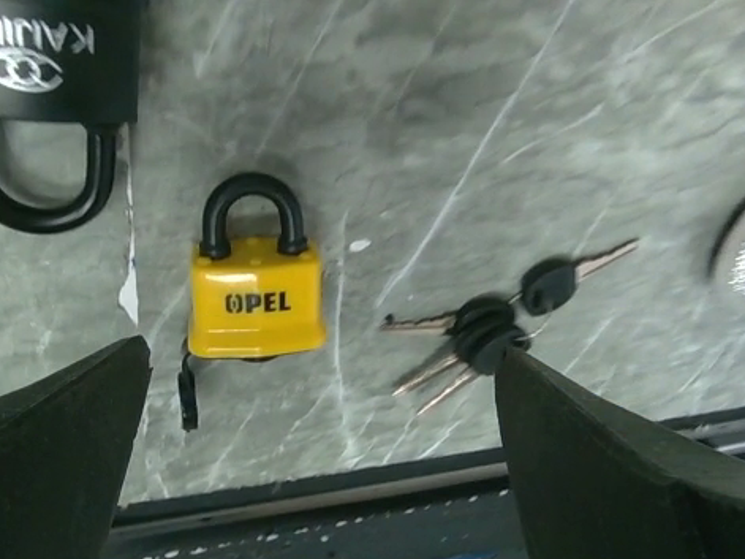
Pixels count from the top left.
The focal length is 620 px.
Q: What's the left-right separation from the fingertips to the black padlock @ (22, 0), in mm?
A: 70 mm to the left.
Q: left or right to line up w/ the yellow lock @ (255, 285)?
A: Left.
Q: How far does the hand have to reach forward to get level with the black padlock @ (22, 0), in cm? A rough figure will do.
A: Approx. 6 cm.
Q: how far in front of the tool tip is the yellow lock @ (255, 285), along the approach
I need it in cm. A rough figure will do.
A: Approx. 5 cm.
